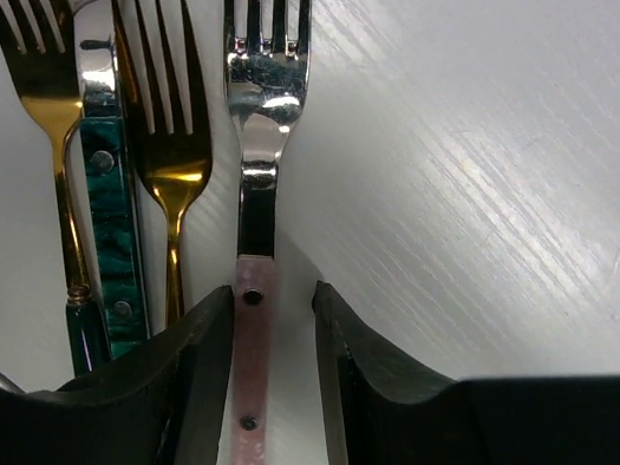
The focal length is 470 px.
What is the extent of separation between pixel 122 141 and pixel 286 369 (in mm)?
90

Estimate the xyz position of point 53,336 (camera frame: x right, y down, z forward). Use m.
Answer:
(-0.088, 0.036, 0.156)

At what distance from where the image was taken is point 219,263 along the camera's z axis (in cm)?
14.8

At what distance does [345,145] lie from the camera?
0.454 ft

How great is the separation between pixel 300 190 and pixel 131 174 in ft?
0.167

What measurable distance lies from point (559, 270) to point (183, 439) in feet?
0.413

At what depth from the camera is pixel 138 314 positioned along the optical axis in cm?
14.6

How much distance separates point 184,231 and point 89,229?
3.1cm

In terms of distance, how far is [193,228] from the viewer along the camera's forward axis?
0.145 meters

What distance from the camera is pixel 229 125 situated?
0.448 feet

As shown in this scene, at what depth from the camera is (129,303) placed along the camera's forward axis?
0.145 metres

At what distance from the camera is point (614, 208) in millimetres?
144

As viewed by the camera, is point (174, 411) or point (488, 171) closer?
point (174, 411)

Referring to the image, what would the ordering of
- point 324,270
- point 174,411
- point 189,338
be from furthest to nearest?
1. point 324,270
2. point 189,338
3. point 174,411

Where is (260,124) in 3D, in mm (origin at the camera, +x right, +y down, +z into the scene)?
(-14, -31, 133)

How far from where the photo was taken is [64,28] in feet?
0.420

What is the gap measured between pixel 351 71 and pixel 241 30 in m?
0.033

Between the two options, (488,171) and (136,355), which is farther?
(488,171)

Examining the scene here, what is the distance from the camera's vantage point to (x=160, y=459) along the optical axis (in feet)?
0.214

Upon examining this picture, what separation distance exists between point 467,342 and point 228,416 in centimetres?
8.5

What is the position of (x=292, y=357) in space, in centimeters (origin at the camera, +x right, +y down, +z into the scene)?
(-0.6, 4.2, 15.7)

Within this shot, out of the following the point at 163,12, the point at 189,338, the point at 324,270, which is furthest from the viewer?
the point at 324,270

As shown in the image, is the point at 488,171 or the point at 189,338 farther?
the point at 488,171
